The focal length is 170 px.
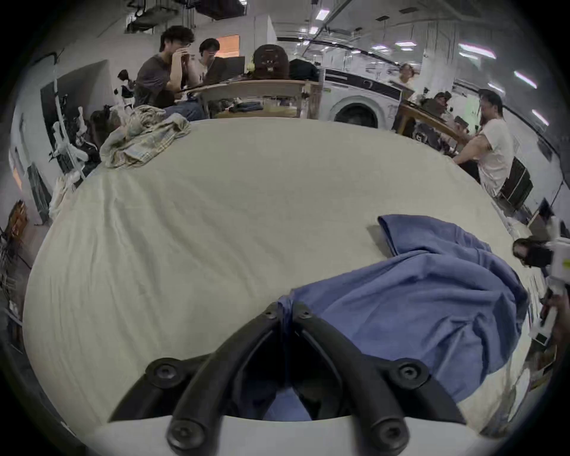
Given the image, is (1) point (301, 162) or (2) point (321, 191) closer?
(2) point (321, 191)

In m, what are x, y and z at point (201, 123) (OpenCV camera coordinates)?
(-0.354, -0.446, 0.571)

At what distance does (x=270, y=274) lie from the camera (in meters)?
0.17

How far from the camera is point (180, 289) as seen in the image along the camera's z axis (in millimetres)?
153

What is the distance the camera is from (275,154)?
14.01 inches

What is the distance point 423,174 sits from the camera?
0.38 metres

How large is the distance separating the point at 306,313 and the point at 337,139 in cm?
51.4

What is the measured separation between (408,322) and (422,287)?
47 mm

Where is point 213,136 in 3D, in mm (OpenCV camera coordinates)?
(-219, -283, 441)

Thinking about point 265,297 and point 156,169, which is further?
point 156,169

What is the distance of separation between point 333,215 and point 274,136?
337mm

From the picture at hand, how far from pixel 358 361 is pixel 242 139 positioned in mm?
497

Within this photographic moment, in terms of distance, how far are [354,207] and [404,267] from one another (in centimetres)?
12.7

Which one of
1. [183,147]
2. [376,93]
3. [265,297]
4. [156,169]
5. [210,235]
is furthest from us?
[376,93]

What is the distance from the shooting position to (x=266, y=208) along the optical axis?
239 mm

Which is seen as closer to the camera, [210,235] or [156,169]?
[210,235]

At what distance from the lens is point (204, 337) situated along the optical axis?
4.99 inches

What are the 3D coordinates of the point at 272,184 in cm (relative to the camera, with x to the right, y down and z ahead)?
(-2.2, -7.3, 27.7)

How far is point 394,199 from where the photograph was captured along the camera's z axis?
277 mm

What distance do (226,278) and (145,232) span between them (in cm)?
15.3

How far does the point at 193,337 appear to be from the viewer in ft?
0.41

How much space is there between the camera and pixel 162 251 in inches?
7.08

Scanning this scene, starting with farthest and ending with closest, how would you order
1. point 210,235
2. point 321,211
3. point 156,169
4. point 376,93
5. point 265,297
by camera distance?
point 376,93
point 156,169
point 321,211
point 210,235
point 265,297
